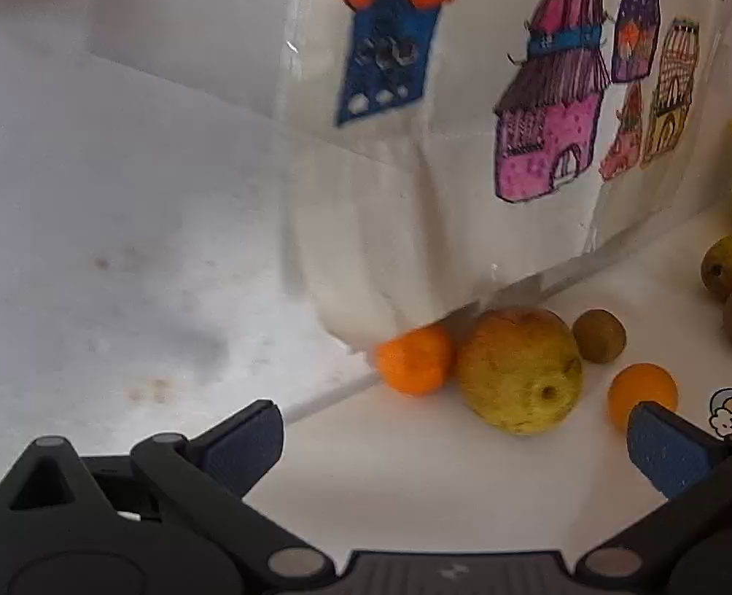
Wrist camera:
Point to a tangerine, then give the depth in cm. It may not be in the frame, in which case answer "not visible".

(414, 360), 21.9 cm

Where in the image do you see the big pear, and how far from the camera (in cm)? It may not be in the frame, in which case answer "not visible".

(520, 371), 19.0 cm

